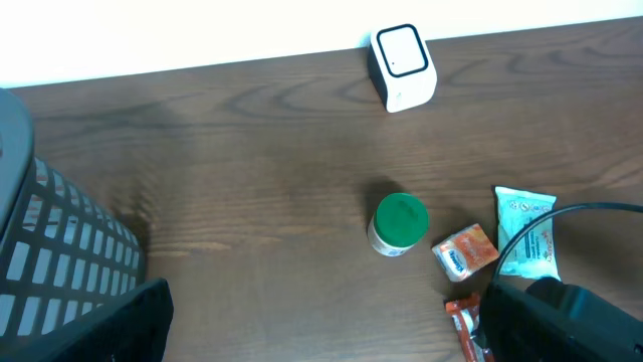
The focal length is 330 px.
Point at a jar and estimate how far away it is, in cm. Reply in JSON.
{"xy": [398, 226], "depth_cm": 40.6}
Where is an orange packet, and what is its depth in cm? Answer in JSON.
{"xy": [465, 251], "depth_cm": 44.3}
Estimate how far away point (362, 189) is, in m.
0.514
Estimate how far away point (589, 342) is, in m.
0.062
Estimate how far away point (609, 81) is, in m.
0.605
